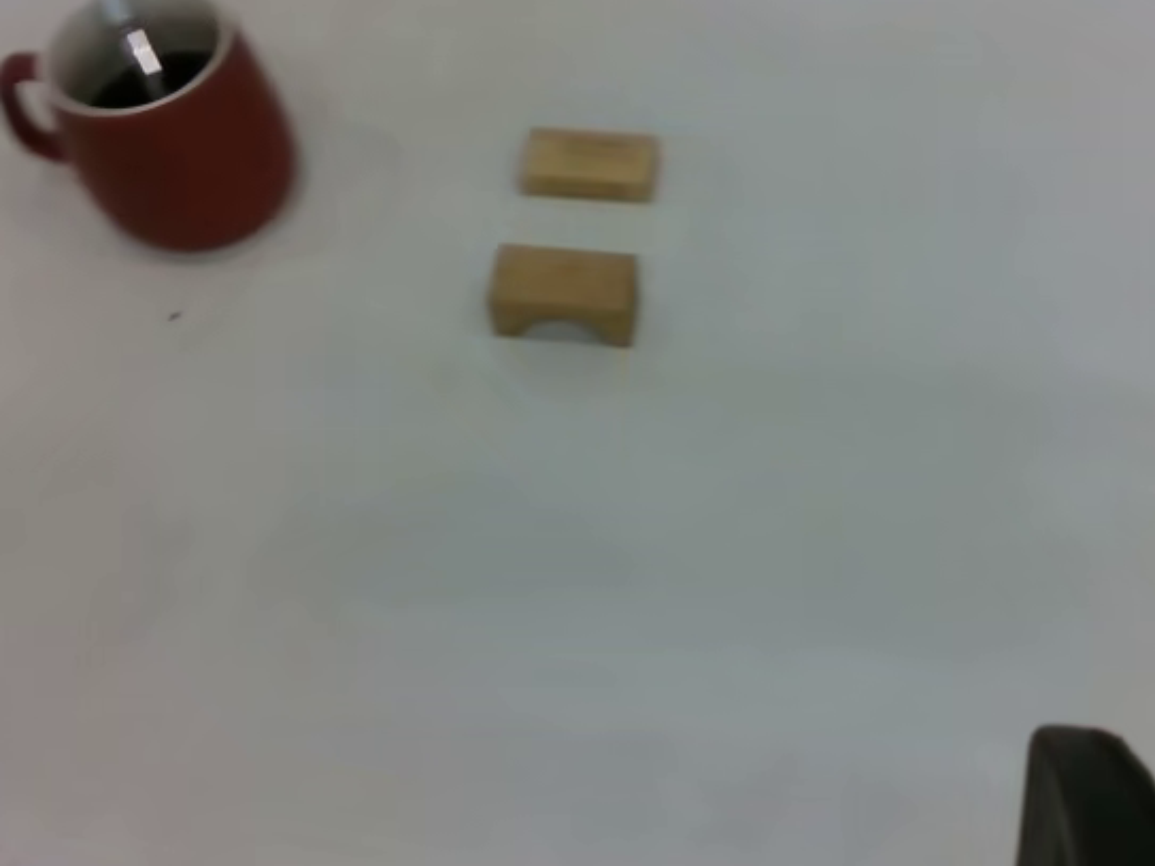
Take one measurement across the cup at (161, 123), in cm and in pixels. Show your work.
Physical span ≈ 8.6 cm
Edges: (77, 170), (261, 68)
Span in the image = √((261 − 77)² + (170 − 68)²) = 210 px
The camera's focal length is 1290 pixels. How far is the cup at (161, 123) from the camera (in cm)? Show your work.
Depth = focal length × physical span / span in the image = 1290 × 8.6 / 210 = 52.8 cm
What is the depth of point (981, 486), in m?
0.519
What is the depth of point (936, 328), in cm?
55.6
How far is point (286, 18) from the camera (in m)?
0.648
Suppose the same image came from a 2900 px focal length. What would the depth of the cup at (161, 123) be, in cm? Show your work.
Depth = focal length × physical span / span in the image = 2900 × 8.6 / 210 = 118.8 cm
